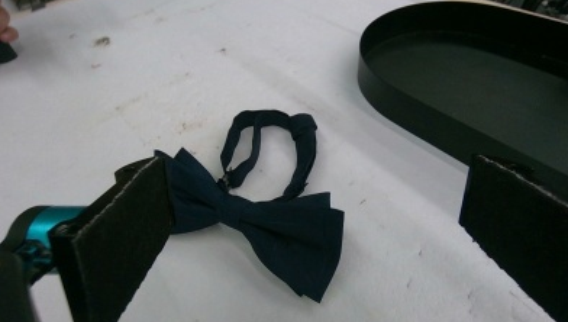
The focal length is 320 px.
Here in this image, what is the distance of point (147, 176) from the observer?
79 mm

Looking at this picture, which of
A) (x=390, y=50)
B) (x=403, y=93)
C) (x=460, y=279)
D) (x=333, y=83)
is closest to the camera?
(x=460, y=279)

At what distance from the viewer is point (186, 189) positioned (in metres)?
0.182

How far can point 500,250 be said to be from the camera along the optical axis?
0.251 ft

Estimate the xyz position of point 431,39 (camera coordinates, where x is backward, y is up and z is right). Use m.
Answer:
(-0.303, 0.118, 0.143)

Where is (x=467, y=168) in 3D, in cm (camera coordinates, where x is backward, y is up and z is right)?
(-20.4, -0.5, 11.9)

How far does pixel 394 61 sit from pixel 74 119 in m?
0.291

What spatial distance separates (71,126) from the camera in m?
0.266

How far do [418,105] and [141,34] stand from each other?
0.327 m

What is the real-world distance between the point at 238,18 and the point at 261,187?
0.838 feet

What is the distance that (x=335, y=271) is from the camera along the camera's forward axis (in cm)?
16.8

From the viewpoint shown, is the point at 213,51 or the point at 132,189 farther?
the point at 213,51

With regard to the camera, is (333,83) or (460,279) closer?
(460,279)

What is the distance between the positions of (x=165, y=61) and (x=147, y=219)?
28.6 centimetres

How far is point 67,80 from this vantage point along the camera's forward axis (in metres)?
0.316

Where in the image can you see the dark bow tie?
[257,222]

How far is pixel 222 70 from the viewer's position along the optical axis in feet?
0.994

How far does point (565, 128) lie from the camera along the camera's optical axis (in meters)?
0.219
